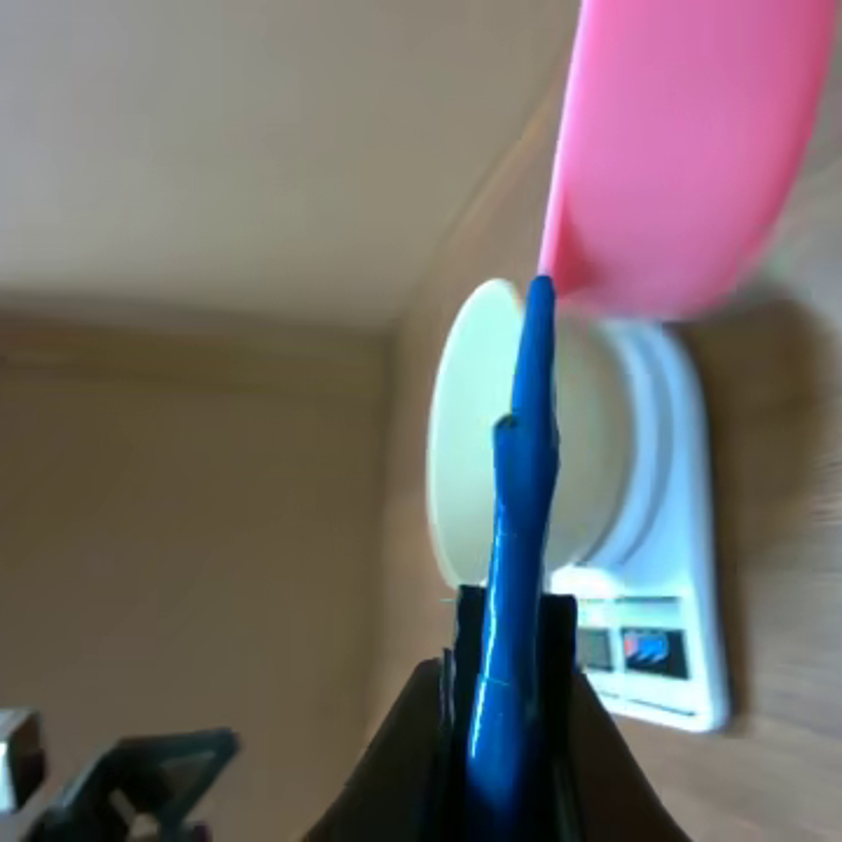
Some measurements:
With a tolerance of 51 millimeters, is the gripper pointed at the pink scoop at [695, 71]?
no
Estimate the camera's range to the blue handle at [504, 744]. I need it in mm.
I'd say 70 millimeters.
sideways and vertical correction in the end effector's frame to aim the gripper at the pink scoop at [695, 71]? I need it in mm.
Shift 28 millimeters right and 72 millimeters up.
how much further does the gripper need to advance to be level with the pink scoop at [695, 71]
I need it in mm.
51 millimeters from the fingertips.
